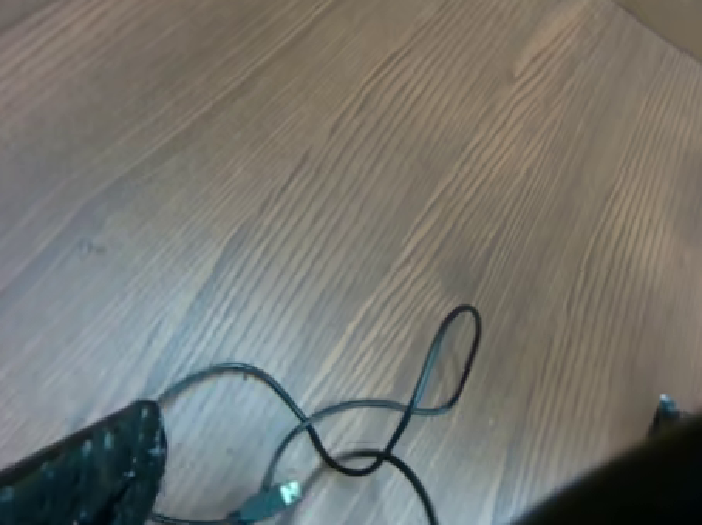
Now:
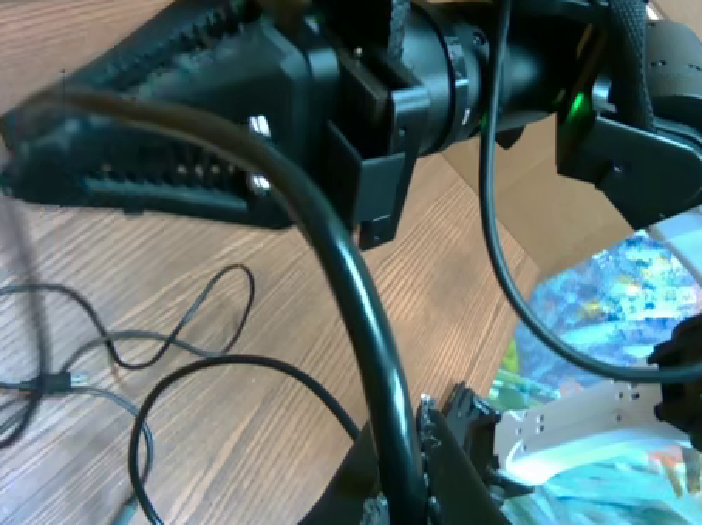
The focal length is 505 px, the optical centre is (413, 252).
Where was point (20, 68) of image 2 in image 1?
[102, 82]
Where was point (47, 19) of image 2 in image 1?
[112, 2]
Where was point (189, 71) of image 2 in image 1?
out of view
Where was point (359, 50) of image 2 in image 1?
moved
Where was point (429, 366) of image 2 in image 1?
[701, 333]
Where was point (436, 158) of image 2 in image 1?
[631, 27]
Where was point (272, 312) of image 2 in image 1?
[488, 319]
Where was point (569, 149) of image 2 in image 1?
moved
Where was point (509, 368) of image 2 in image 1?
out of view
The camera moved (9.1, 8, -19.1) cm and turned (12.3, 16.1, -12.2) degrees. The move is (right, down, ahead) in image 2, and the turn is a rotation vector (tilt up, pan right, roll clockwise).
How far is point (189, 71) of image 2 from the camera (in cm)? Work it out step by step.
Same point in image 1: out of view, so can't triangulate
Estimated depth ≈ 13.8 cm
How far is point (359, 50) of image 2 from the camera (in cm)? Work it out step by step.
Same point in image 1: it moved, so can't triangulate
Estimated depth ≈ 15.2 cm
